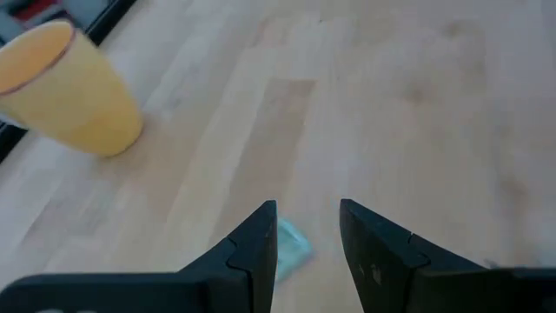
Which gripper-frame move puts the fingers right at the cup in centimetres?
You'd move 17.4cm to the left, 2.6cm up and 11.8cm forward.
